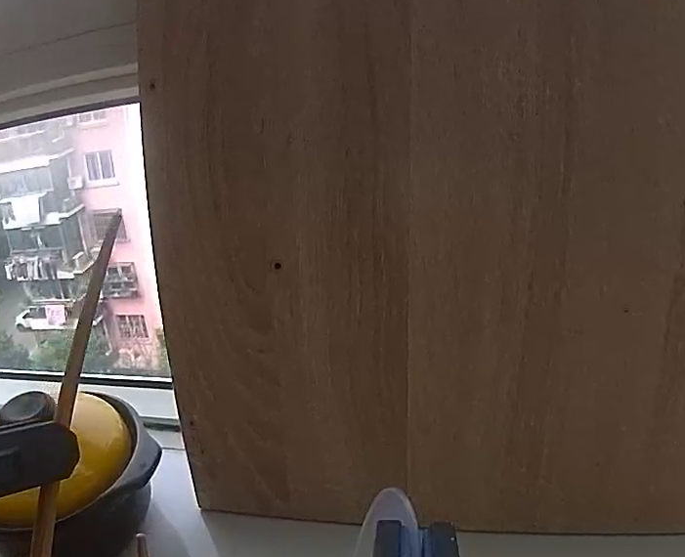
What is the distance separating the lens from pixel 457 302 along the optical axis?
370mm

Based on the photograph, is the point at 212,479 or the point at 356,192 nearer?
the point at 356,192

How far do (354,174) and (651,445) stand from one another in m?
0.276

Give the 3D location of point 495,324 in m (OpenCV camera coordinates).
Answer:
(0.096, 0.028, 0.370)

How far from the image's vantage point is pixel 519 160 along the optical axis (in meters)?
0.337

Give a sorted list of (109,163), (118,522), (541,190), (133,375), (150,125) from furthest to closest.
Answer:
(133,375) → (109,163) → (118,522) → (150,125) → (541,190)

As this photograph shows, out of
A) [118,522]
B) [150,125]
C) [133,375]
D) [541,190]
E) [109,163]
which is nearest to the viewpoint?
[541,190]

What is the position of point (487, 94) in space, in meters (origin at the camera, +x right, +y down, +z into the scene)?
(0.080, -0.108, 0.329)

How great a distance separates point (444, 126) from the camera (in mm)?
340

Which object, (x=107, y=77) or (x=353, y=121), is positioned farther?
(x=107, y=77)

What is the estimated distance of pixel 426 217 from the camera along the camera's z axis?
1.175 feet

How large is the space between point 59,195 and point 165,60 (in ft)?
0.803

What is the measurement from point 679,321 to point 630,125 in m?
0.131

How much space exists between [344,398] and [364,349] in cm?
4.0

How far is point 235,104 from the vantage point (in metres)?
0.358

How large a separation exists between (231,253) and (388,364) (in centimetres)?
12.7

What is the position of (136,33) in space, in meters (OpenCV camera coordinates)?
(-0.135, -0.163, 0.355)

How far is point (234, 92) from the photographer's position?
35.6 cm

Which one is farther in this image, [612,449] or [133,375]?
[133,375]

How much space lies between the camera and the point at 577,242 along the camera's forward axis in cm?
34.5

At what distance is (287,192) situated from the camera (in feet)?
1.211

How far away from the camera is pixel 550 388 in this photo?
37.6cm

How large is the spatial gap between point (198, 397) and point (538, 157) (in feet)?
0.938
